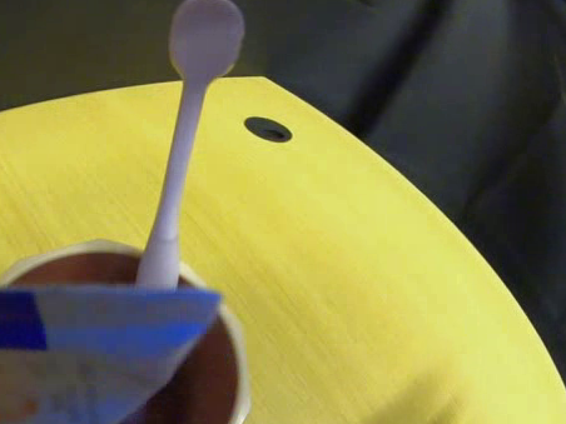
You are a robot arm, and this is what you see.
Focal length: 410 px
As for the cup near (226, 404) and the spot at pixel (78, 225), the farther away is the spot at pixel (78, 225).
Seen from the camera, the spot at pixel (63, 148) lies at a depth of 31 cm.
From the lens, the spot at pixel (184, 151) is about 10 cm away.
